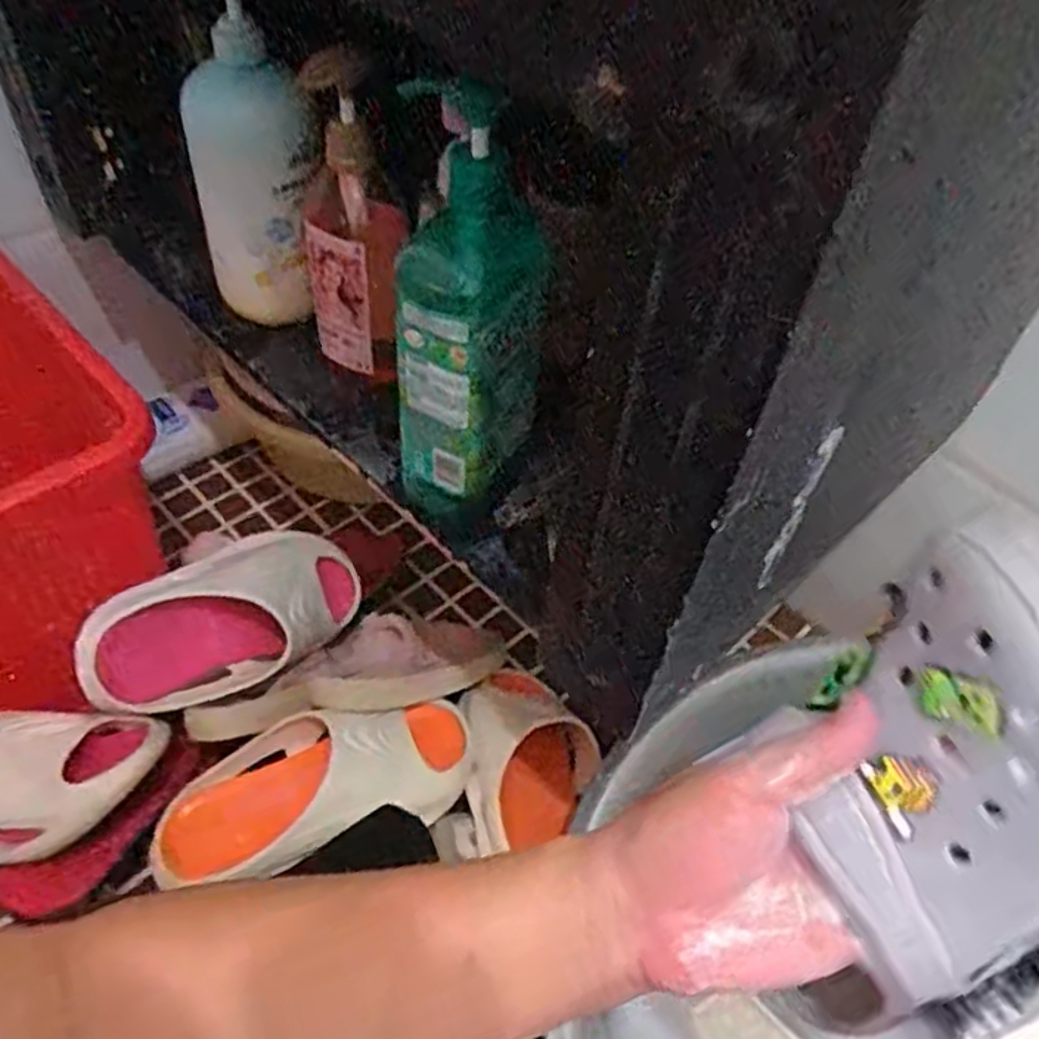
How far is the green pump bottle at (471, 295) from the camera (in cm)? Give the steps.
Edge pixels: (471, 83), (471, 505)
True size ≈ 25.0 cm
Apparent size = 505 − 83 = 422 px
Focal length ≈ 860 px
Distance from the camera = focal length × true size / apparent size = 860 × 25.0 / 422 = 50.9 cm
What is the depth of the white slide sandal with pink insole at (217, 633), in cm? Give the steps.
Edge pixels: (81, 689), (353, 564)
True size ≈ 26.8 cm
Apparent size = √((353 − 81)² + (689 − 564)²) = 299 px
Distance from the camera = focal length × true size / apparent size = 860 × 26.8 / 299 = 77.1 cm
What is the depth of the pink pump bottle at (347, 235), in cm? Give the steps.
Edge pixels: (351, 50), (360, 374)
True size ≈ 22.8 cm
Apparent size = √((360 − 351)² + (374 − 50)²) = 324 px
Distance from the camera = focal length × true size / apparent size = 860 × 22.8 / 324 = 60.5 cm
